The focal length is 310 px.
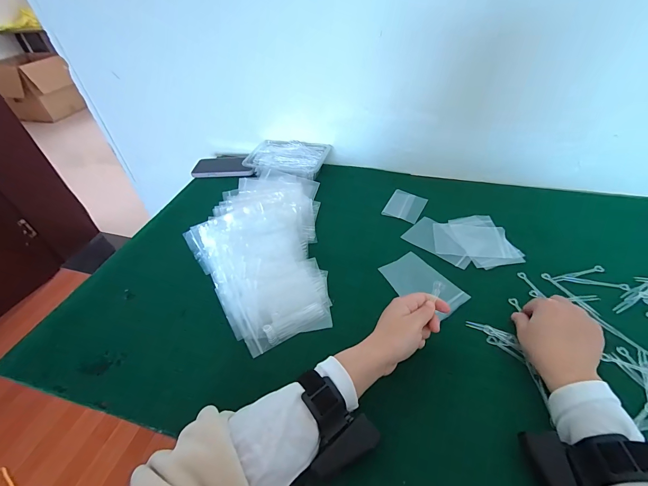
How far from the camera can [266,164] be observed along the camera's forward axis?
26.73 inches

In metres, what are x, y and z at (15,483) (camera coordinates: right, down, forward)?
(-0.920, 0.717, 0.932)

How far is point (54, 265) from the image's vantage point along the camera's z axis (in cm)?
173.3

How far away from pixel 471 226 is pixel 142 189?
3.108 ft

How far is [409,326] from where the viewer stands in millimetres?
357

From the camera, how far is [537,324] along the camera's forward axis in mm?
369

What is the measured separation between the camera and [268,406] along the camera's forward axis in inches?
12.43

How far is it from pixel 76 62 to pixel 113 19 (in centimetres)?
13.5

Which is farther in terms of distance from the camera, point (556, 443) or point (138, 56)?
point (138, 56)

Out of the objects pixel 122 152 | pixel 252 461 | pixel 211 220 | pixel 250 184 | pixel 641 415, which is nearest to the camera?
pixel 252 461

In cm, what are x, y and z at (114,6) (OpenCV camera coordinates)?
(-46.1, -52.0, 68.8)

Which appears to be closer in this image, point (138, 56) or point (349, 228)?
point (349, 228)

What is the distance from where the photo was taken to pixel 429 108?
79.2cm

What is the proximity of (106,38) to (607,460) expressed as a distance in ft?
3.582

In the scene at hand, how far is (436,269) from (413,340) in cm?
18.1

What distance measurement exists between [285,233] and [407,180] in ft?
1.064

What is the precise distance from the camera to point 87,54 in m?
0.727

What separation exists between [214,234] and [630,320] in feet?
1.978

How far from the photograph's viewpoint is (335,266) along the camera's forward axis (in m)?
0.497

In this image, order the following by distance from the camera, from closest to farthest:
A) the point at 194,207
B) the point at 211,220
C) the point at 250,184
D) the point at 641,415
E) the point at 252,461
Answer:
1. the point at 252,461
2. the point at 641,415
3. the point at 211,220
4. the point at 250,184
5. the point at 194,207

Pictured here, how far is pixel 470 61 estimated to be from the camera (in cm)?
73.2

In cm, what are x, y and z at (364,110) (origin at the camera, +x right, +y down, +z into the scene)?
(11.5, -37.4, 88.7)

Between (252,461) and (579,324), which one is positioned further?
(579,324)
